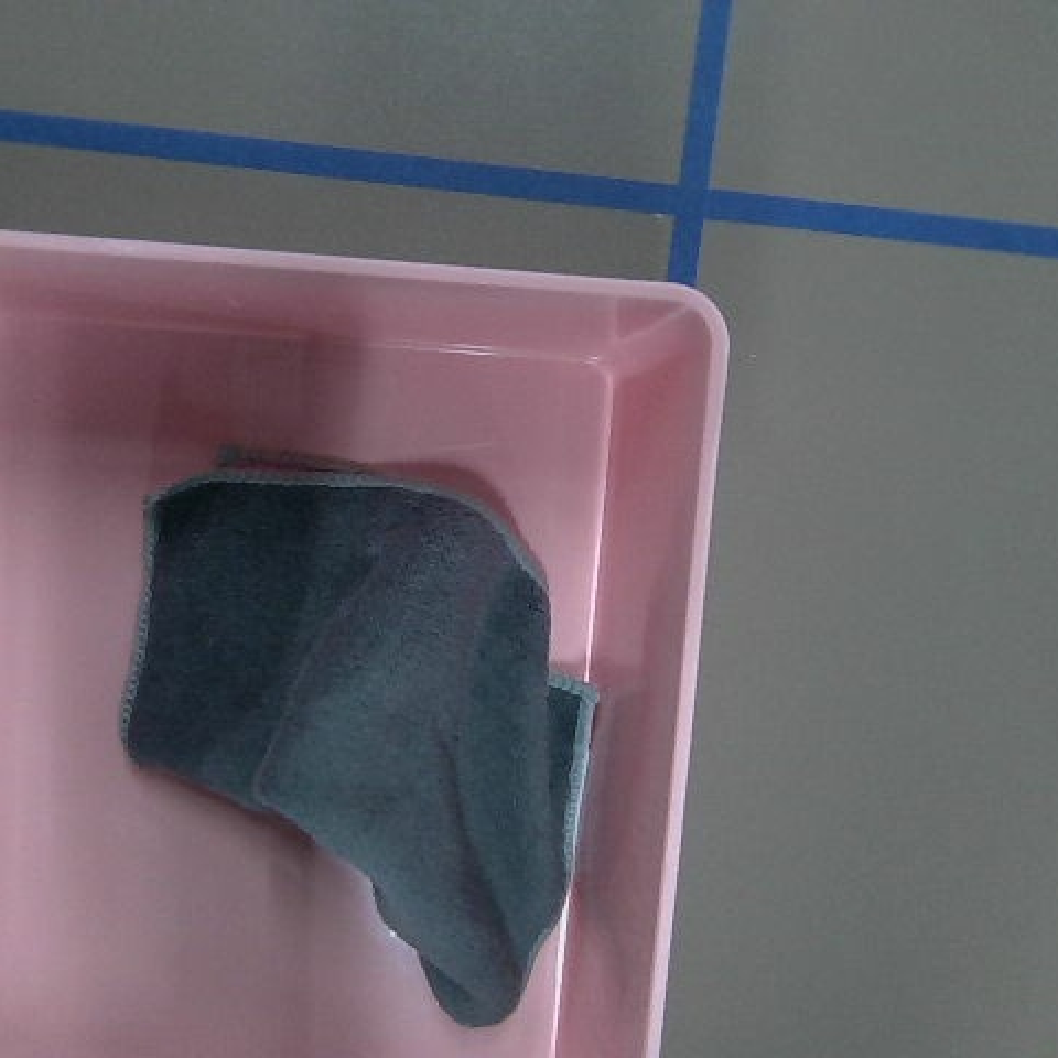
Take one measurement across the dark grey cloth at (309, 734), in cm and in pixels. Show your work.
Physical size: about 16.2 cm
Opposite edges: (123, 710), (582, 771)
Size in the image = sqrt((582 - 123)^2 + (771 - 710)^2) = 463 px
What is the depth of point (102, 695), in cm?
35.9
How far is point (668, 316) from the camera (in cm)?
26.5
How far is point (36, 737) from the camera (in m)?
0.36
